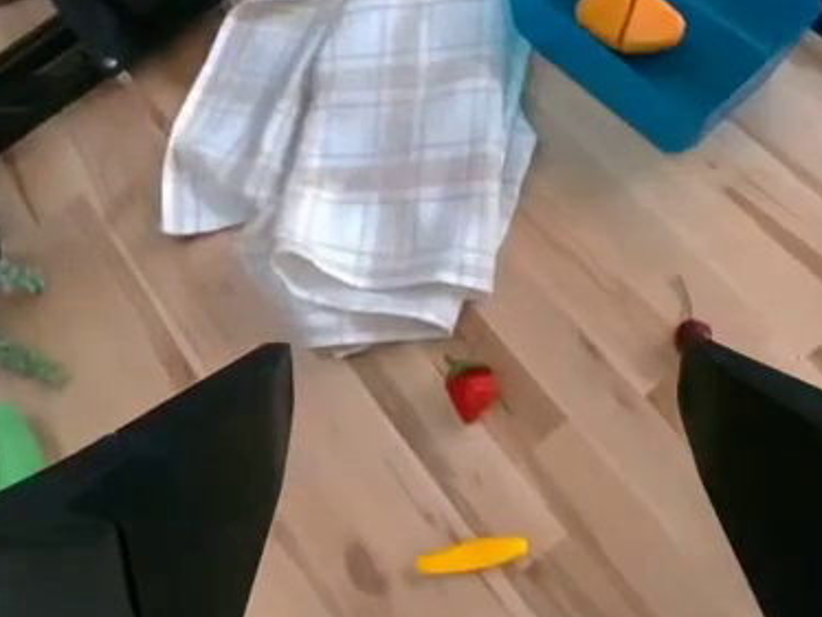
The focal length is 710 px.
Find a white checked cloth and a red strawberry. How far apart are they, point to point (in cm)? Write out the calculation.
White checked cloth: pixel (352, 141), depth ≈ 51.5 cm
Red strawberry: pixel (473, 391), depth ≈ 42.8 cm
Offset in the image plane ≈ 18.2 cm
Depth offset = 51.5 - 42.8 = 8.7 cm
Straight-line distance = √(offset in the image plane² + depth offset²) = √(18.2² + 8.7²) = 20.2 cm
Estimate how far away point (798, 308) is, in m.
0.442
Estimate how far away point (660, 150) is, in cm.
49.5
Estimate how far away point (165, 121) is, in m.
0.571
